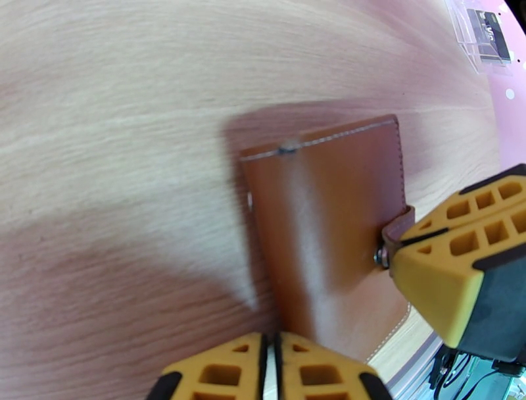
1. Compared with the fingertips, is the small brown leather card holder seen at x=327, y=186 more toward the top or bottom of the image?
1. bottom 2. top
2. top
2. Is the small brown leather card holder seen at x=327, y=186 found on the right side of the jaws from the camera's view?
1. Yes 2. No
1. Yes
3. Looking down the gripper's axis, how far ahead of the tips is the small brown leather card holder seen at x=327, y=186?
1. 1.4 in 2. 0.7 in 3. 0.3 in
2. 0.7 in
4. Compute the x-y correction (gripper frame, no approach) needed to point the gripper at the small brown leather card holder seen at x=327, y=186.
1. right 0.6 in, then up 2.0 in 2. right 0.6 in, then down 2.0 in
1. right 0.6 in, then up 2.0 in
